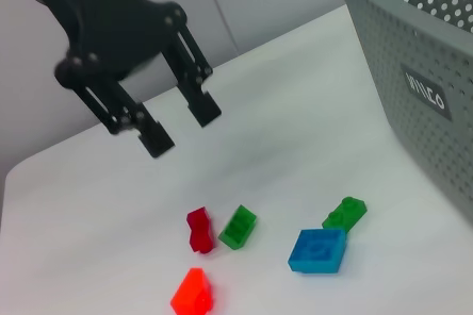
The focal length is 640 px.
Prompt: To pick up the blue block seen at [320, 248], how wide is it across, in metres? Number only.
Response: 0.035

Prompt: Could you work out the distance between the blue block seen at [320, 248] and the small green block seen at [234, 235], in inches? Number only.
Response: 3.1

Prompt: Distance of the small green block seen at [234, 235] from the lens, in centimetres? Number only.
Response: 47.6

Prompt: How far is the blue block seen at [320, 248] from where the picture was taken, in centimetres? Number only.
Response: 42.5

